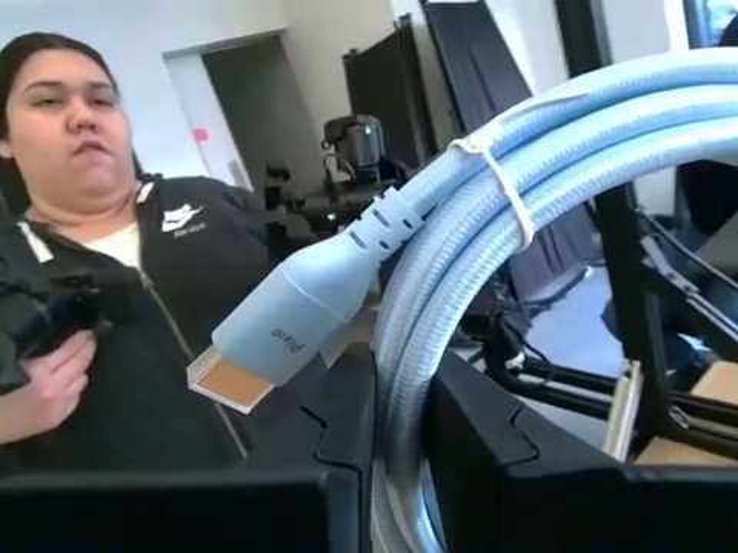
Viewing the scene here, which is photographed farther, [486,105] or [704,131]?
[486,105]

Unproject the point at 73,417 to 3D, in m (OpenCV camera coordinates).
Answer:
(-0.358, 0.170, 0.586)

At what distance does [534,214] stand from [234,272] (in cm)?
65.5

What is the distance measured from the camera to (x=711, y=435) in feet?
1.931

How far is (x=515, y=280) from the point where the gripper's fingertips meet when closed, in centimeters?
310.7

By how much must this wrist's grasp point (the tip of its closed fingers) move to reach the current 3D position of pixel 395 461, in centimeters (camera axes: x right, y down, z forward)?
(-0.2, 1.6, -1.6)

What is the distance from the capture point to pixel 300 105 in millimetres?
3850

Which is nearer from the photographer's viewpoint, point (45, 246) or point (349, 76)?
point (45, 246)

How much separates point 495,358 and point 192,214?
0.529m

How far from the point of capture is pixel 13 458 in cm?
57.1

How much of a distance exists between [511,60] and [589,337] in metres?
1.733

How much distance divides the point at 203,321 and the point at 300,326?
60.8 centimetres

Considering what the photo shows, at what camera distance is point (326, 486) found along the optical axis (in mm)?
36

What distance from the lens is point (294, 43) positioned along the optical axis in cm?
365.5

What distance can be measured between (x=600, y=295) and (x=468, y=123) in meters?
1.258

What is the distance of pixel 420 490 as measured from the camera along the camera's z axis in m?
0.097

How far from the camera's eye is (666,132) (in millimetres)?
94

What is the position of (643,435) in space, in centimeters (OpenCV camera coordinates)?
(34.3, 19.9, 62.9)

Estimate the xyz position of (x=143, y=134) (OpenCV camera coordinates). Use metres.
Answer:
(-1.431, -0.902, 3.095)

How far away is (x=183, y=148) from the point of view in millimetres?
3262

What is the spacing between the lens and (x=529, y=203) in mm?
92

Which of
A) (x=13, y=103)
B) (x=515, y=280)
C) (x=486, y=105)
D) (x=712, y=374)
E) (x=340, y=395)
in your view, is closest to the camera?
(x=340, y=395)

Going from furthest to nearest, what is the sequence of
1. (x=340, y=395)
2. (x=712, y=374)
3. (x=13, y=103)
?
(x=712, y=374) → (x=13, y=103) → (x=340, y=395)

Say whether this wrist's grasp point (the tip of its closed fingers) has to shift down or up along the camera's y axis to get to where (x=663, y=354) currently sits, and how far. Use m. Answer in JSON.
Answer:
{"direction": "down", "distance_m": 0.073}

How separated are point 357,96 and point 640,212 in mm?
2850

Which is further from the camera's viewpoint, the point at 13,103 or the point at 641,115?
the point at 13,103

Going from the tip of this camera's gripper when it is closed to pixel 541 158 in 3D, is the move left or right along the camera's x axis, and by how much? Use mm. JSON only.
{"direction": "right", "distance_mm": 24}
